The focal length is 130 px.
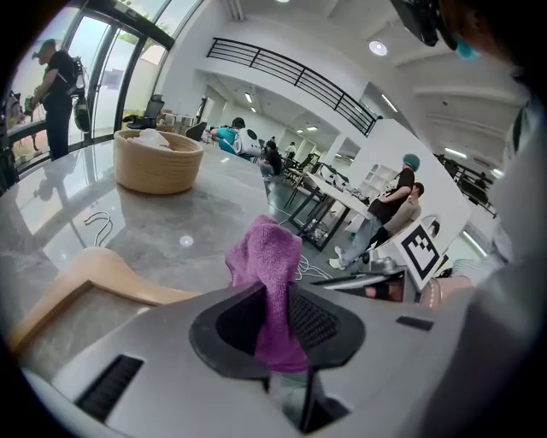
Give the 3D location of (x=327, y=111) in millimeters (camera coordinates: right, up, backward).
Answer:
(1782, 3518, -3346)

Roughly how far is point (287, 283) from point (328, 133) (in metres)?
6.107

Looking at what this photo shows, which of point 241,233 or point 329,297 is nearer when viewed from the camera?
point 329,297

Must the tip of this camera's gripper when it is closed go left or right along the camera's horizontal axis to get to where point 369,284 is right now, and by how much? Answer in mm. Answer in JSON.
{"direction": "right", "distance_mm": 100}

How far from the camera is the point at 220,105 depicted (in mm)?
4696

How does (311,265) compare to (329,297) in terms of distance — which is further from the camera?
(311,265)

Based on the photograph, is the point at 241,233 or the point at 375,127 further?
the point at 375,127

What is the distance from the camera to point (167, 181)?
19.2 cm

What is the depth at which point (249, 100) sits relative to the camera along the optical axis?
4419 millimetres

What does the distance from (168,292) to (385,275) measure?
0.234 meters

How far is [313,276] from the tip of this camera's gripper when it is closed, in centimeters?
142.0

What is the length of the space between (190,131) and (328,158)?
14.096 feet

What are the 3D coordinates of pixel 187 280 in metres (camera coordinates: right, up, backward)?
(-0.101, -0.072, -0.128)

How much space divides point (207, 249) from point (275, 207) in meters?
2.115

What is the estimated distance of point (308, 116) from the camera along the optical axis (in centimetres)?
414.8

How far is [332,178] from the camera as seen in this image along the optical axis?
367.3cm

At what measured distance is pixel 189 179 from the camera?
228mm

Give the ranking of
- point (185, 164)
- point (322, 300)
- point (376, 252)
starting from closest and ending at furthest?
point (322, 300) < point (376, 252) < point (185, 164)

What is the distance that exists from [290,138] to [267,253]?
649.6 centimetres

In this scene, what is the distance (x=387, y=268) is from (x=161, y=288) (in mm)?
255

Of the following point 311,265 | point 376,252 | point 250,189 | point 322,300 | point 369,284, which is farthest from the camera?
point 311,265

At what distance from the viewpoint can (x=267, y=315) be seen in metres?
0.088

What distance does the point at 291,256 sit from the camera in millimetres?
106

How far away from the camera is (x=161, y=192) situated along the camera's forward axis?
0.199m

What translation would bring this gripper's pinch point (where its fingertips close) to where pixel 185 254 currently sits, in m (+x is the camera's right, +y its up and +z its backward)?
(-0.127, 0.005, -0.041)

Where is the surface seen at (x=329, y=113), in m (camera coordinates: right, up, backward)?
(1.847, 3.479, -3.374)

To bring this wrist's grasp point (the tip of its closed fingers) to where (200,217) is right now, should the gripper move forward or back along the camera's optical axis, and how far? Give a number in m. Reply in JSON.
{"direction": "forward", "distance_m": 0.106}
